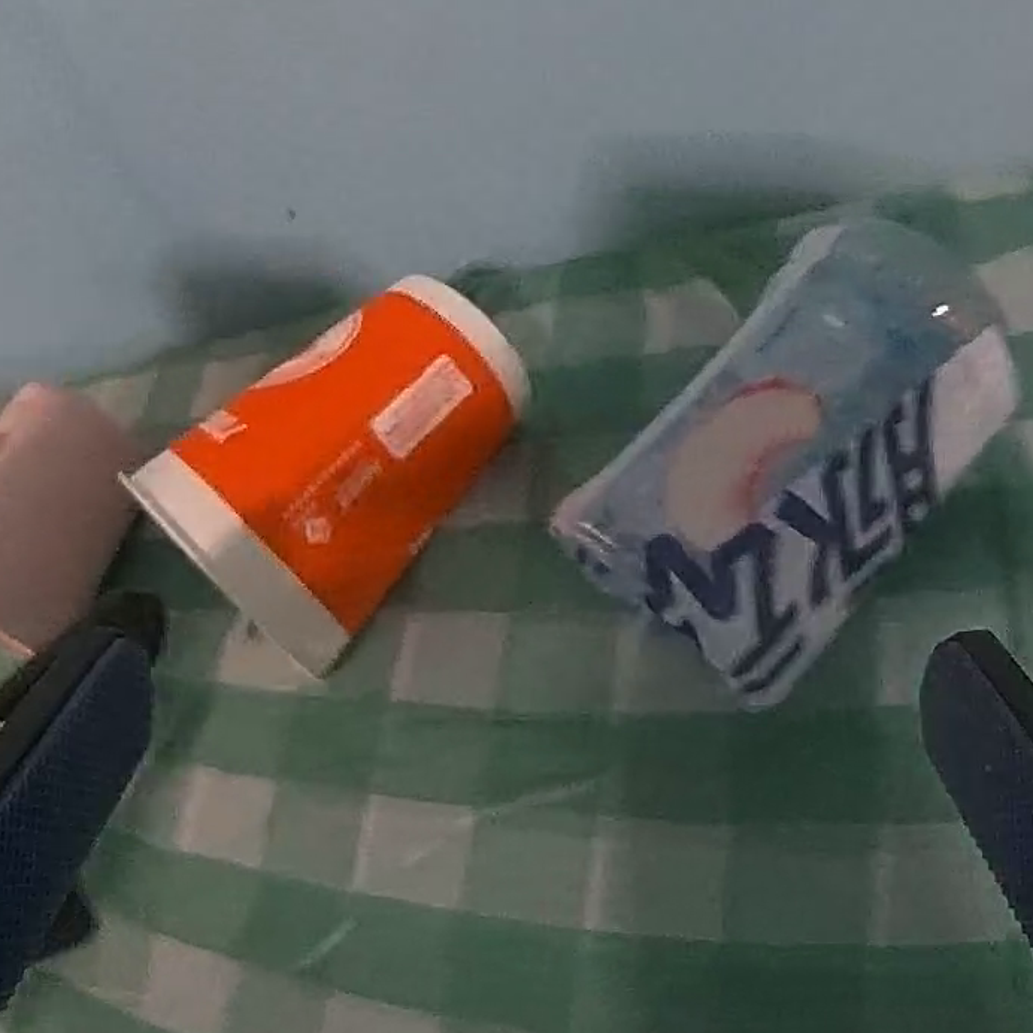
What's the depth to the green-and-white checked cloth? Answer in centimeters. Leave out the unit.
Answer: 19.5
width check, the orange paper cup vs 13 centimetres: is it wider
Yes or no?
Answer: No
